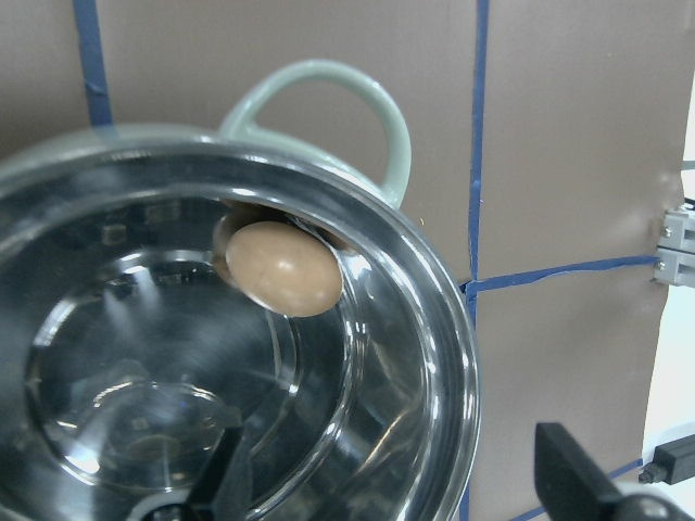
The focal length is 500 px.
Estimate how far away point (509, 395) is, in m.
0.436
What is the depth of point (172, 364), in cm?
27.7
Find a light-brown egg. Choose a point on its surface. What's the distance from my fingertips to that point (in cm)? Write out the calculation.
Where the fingertips would meet: at (389, 442), depth ≈ 16.0 cm
Light-brown egg: at (278, 265), depth ≈ 24.9 cm
Ahead = object depth - fingertip depth = 24.9 - 16.0 = 8.9 cm
Right of the fingertips ≈ -4.8 cm
Down from the fingertips ≈ -5.6 cm
Total distance = √(ahead² + right² + down²) = √(8.9² + (-4.8)² + (-5.6)²) = 11.6 cm
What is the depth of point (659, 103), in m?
0.444
